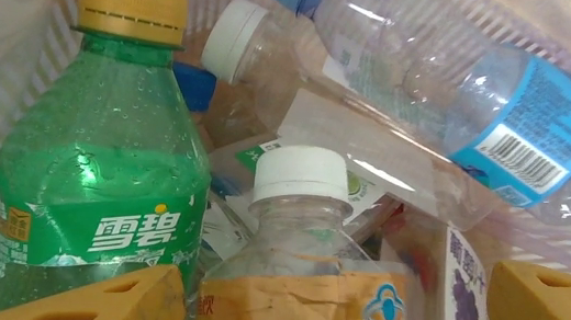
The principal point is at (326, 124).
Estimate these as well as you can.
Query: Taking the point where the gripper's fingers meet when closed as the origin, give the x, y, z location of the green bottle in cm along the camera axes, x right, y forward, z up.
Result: (-6.3, 2.3, 1.9)
